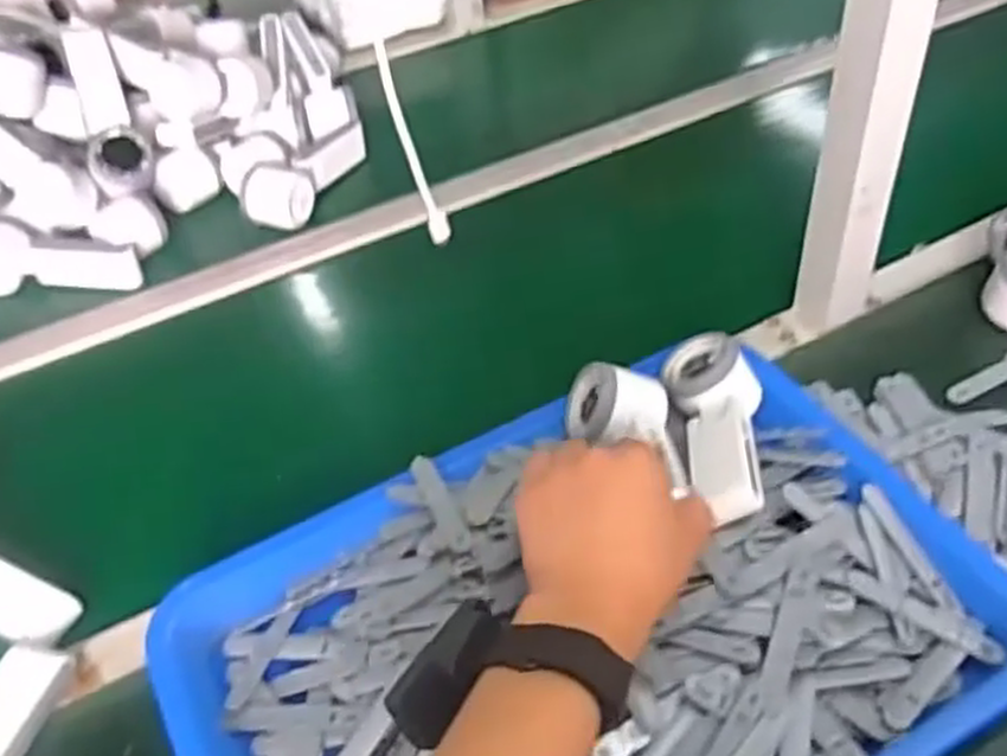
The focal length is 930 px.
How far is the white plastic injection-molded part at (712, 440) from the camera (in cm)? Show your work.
Endpoints: (698, 335), (748, 516)
Actual span ≈ 12.6 cm
Span in the image = sqrt((748 - 698)^2 + (516 - 335)^2) = 188 px
Depth = focal length * actual span / span in the image = 930 * 12.6 / 188 = 62.3 cm
